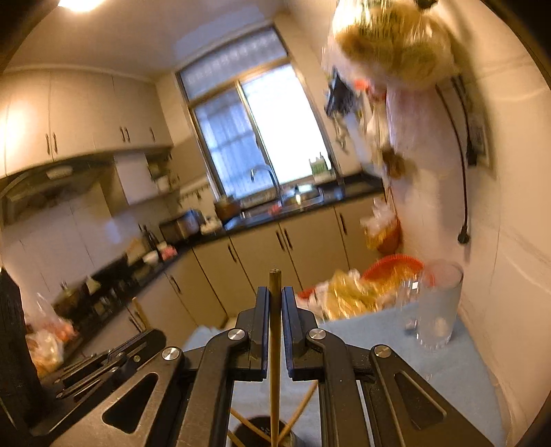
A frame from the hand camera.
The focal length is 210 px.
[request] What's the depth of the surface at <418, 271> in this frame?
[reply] Looks like 24.8 inches.
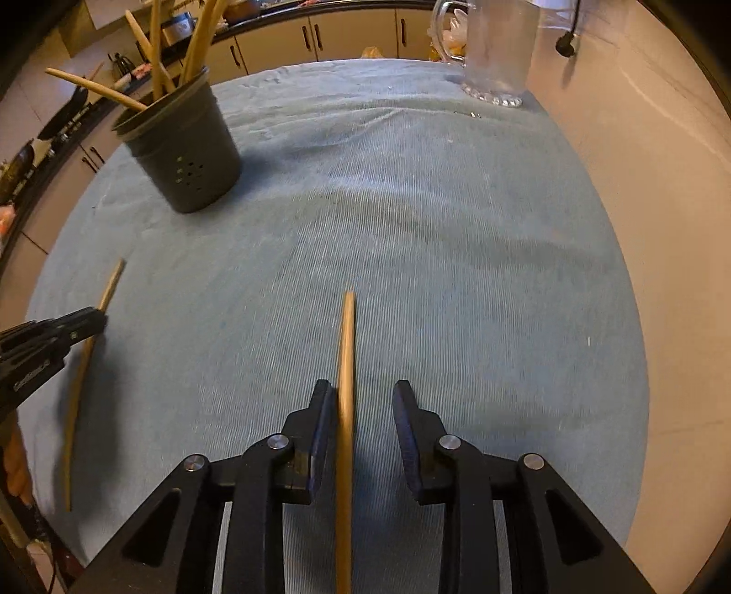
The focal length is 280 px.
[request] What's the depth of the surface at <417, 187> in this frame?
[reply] Looks like 6.9 inches.
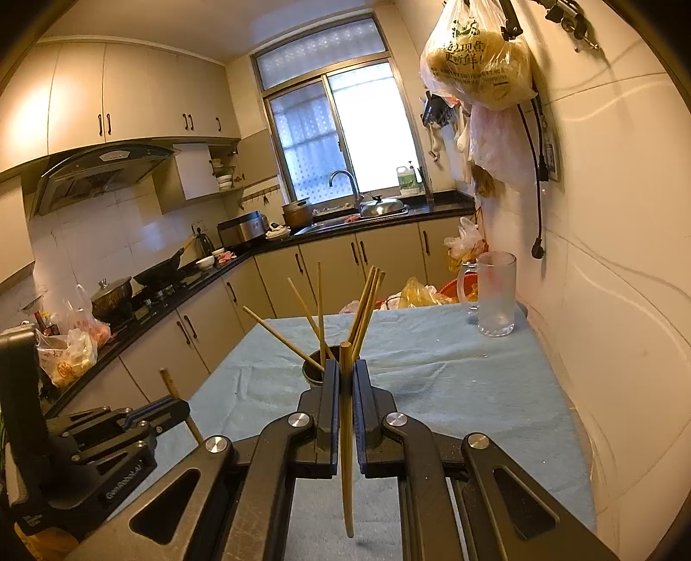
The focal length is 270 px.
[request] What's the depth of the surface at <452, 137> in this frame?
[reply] Looks like 49.4 inches.
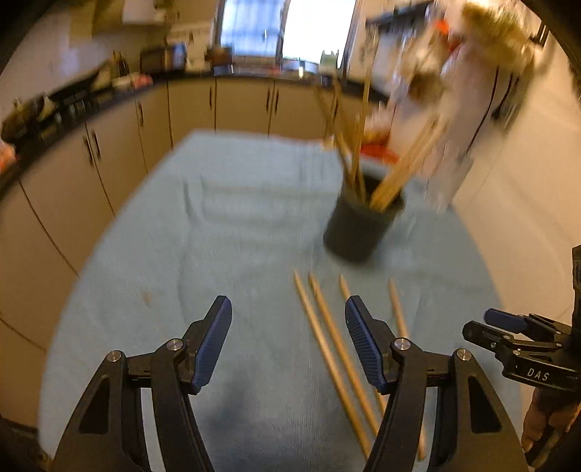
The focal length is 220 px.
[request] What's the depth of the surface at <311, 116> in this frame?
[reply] Looks like 49.0 inches.
